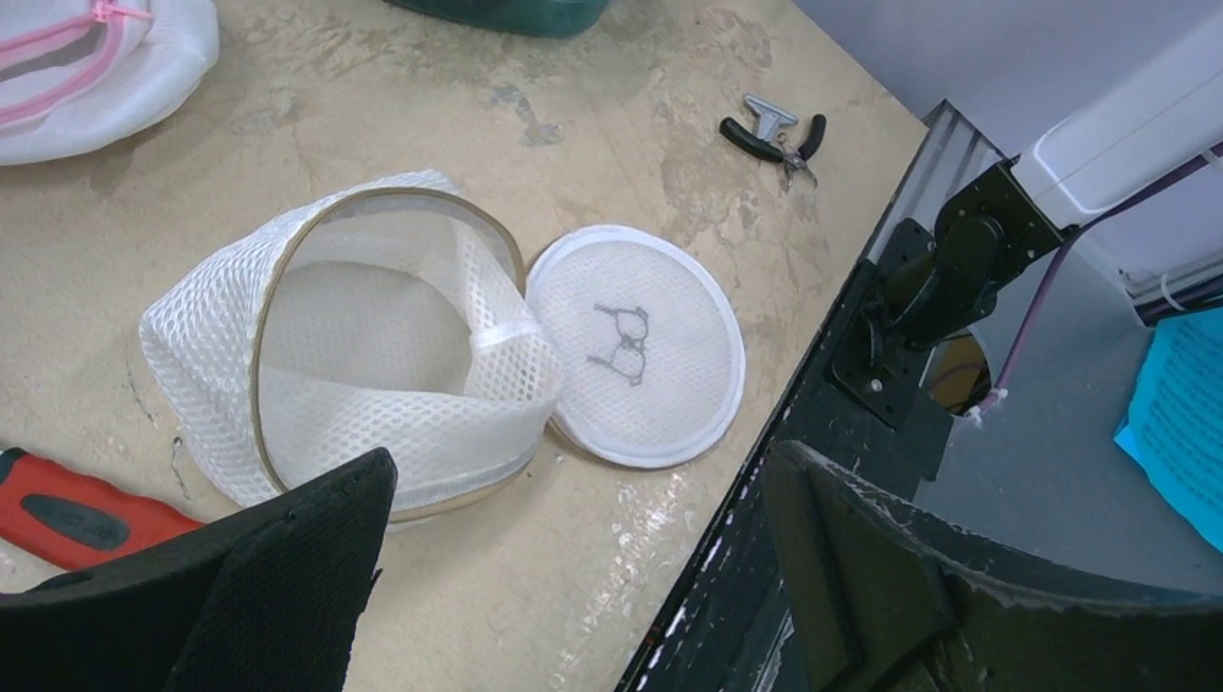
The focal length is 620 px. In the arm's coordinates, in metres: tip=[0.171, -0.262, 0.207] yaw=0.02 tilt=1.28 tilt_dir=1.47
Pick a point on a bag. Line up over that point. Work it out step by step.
Bag: at (108, 61)
Where the gripper would land: (460, 551)
Offset right in the image ≈ -0.196 m
Offset up in the image ≈ 0.209 m
Image right, in the arm's axes = (cos(yaw), sin(yaw)) = (cos(0.02), sin(0.02)) = (1.000, 0.020)
Image up, in the arm's axes = (-sin(yaw), cos(yaw)) = (-0.020, 1.000)
Move = offset right * image right + offset up * image up = -0.196 * (1.000, 0.020) + 0.209 * (-0.020, 1.000) = (-0.200, 0.205) m
New position = tip + move = (0.171, -0.262) + (-0.200, 0.205) = (-0.029, -0.057) m
Length of the move = sqrt((-0.200)^2 + 0.205^2) = 0.286 m
Lined up to begin with (within 0.02 m)? 0.286 >= 0.02, so no
